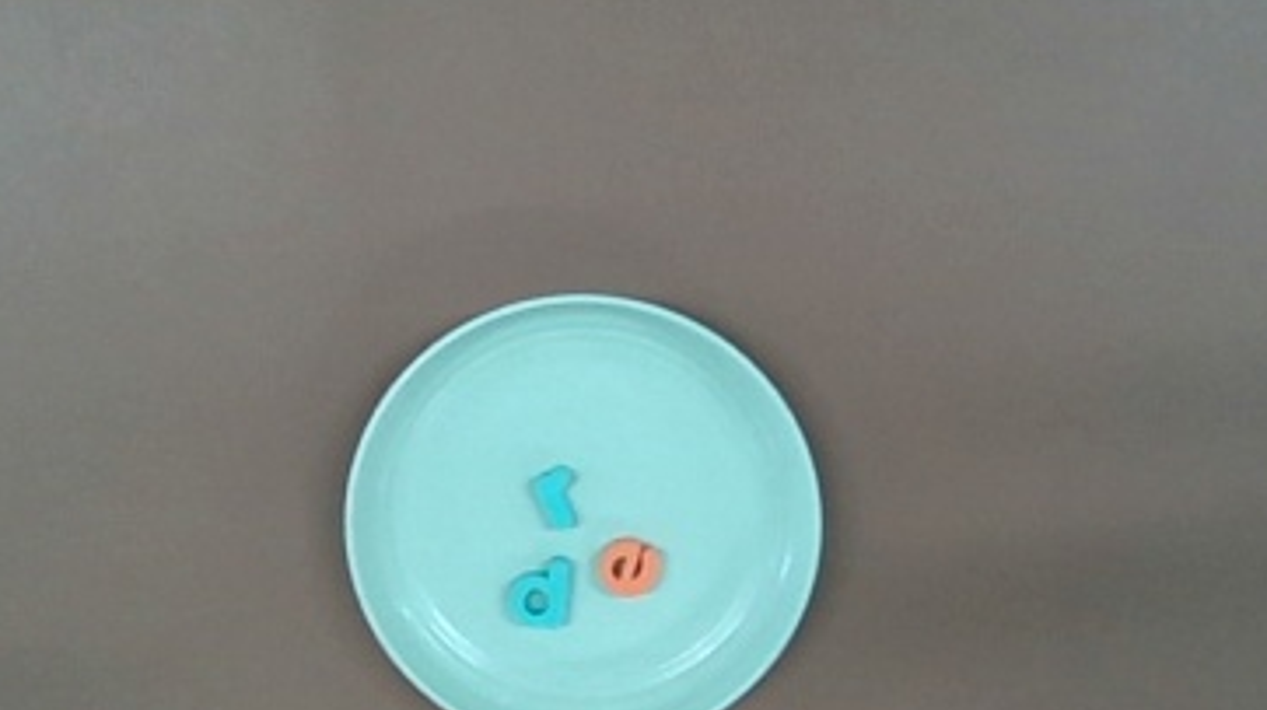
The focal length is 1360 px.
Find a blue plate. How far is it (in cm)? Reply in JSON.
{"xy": [579, 505], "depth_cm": 58.5}
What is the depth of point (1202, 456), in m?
0.58
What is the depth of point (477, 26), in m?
0.55
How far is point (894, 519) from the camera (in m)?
0.59
